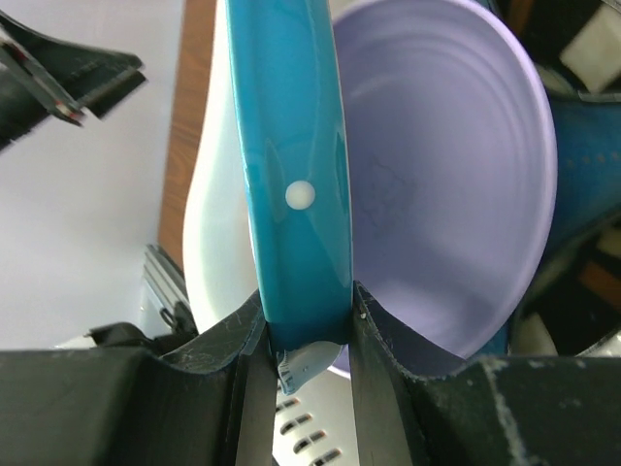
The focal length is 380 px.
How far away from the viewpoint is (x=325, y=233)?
0.333ft

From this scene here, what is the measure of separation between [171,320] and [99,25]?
0.50 meters

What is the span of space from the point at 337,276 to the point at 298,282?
0.43 inches

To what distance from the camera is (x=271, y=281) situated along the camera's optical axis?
103mm

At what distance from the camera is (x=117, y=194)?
28.09 inches

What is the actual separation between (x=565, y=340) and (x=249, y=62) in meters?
0.17

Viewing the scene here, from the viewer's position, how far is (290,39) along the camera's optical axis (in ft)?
0.29

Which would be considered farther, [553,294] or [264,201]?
[553,294]

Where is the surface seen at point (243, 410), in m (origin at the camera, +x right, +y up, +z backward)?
(-0.013, -0.029, -0.065)

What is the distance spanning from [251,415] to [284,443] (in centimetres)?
13.2

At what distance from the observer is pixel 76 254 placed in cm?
71.2

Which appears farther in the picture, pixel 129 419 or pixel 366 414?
pixel 366 414

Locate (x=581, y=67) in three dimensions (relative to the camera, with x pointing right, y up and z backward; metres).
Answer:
(0.117, 0.076, -0.168)

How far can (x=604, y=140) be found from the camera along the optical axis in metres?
0.15

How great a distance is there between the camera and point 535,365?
0.109ft

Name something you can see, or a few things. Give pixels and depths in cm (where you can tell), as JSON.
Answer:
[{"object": "lavender plate", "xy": [446, 194]}, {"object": "bin wall", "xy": [218, 244], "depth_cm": 27.5}]

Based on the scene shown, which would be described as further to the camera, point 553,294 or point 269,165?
point 553,294

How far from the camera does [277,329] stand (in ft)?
0.35
